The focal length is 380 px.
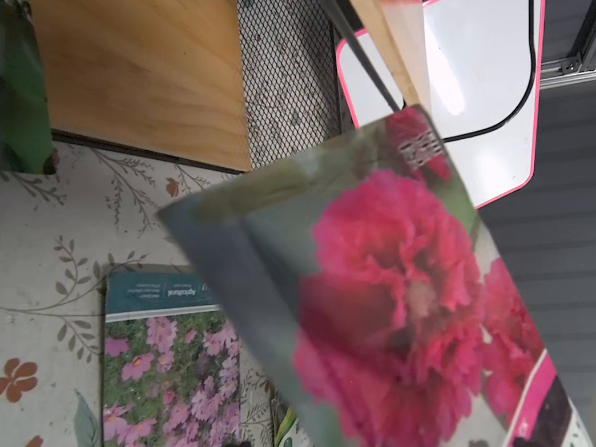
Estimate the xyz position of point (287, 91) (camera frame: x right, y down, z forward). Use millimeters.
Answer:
(-7, -136, 444)

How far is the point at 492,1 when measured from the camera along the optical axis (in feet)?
1.435

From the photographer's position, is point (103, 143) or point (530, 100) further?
point (530, 100)

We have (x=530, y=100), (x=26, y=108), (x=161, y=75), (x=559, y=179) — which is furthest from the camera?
(x=559, y=179)

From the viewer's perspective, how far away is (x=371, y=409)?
85 mm

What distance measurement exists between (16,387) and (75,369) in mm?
24

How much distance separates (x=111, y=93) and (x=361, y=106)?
13.03 inches

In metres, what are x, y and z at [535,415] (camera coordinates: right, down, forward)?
(0.079, 0.060, 0.112)

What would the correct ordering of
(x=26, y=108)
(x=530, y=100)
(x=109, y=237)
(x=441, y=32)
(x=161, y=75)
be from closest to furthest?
(x=26, y=108)
(x=109, y=237)
(x=161, y=75)
(x=441, y=32)
(x=530, y=100)

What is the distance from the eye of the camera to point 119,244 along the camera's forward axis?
0.776ft

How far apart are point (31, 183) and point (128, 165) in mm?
54

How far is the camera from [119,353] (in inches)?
8.85

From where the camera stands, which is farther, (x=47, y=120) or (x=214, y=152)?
(x=214, y=152)

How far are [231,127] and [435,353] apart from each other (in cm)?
25.7

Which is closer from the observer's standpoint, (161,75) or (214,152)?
(161,75)

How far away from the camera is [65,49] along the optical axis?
0.206 meters

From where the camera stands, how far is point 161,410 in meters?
0.240

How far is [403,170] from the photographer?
113mm

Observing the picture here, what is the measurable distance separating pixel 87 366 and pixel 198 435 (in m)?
0.090

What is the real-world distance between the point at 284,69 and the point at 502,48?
28.9 cm

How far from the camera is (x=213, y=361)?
0.284 metres

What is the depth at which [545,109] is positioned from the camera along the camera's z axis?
0.737 metres

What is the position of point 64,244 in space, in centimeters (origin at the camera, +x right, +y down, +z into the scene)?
(-10.7, 1.0, 21.1)
